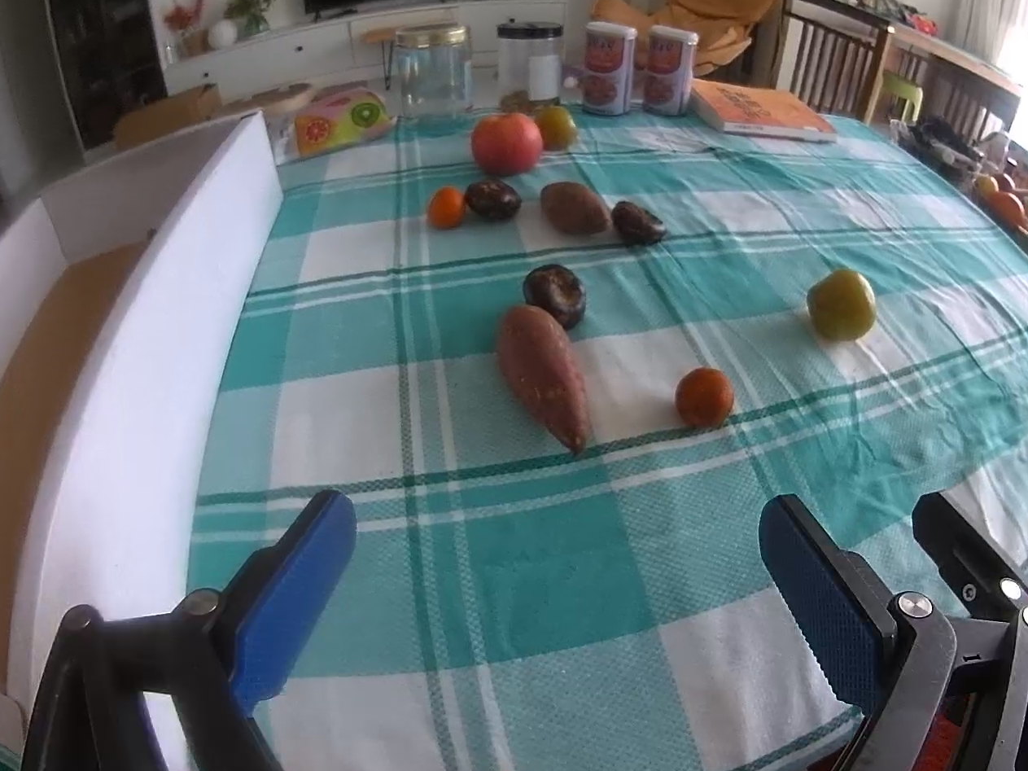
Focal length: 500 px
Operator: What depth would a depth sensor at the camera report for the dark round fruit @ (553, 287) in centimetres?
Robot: 30.2 centimeters
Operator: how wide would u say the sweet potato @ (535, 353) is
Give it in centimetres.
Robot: 3.6 centimeters
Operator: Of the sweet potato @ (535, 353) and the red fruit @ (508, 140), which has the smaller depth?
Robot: The sweet potato
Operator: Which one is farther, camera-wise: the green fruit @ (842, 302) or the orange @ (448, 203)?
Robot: The orange
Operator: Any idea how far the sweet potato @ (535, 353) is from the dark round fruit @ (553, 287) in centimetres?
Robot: 6.0 centimeters
